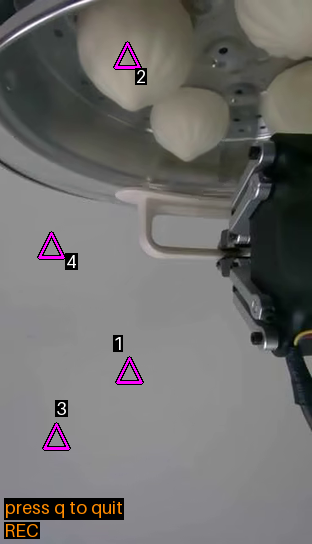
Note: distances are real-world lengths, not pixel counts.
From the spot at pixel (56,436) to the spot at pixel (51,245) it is 14 inches.
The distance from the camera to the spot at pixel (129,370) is 21 inches.
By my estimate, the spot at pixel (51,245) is 20 inches from the camera.
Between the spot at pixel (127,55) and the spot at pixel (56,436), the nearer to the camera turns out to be the spot at pixel (127,55).
